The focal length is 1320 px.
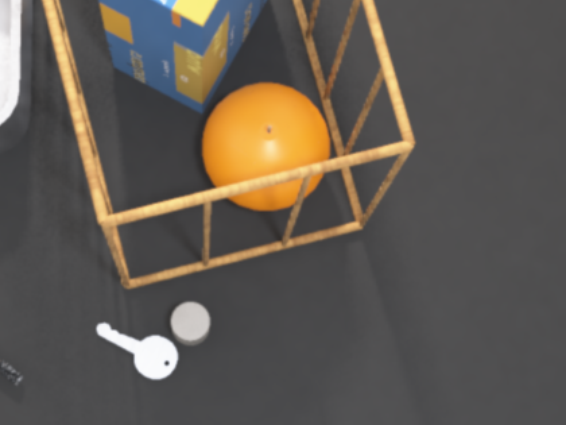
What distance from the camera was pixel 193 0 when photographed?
2.403 ft

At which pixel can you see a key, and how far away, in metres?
(146, 352), 0.862 metres

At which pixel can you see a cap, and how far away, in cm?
(190, 323), 84.1 cm

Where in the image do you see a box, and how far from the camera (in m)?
[182,2], 0.732 m

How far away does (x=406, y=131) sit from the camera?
68.1 cm

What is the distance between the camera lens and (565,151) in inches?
35.87

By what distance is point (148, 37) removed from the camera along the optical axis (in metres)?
0.799

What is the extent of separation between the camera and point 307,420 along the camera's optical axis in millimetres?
863

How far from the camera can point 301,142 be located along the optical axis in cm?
82.7

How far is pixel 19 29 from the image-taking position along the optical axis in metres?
0.845

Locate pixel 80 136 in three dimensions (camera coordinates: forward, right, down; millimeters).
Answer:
(670, -103, -38)

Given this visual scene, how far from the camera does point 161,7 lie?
73.6 centimetres
